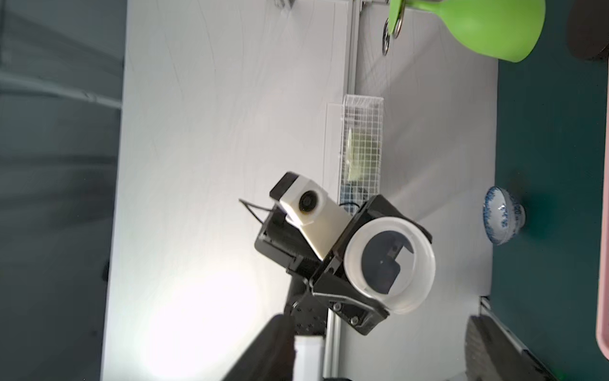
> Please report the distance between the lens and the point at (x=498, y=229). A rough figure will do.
60 centimetres
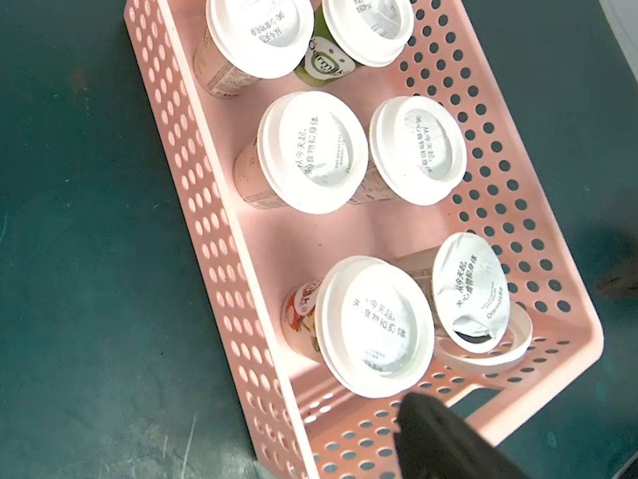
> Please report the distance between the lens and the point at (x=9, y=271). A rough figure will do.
22 centimetres
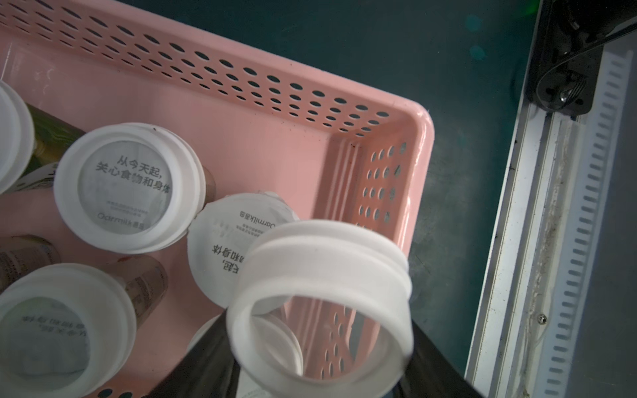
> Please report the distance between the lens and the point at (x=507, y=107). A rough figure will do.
23 centimetres
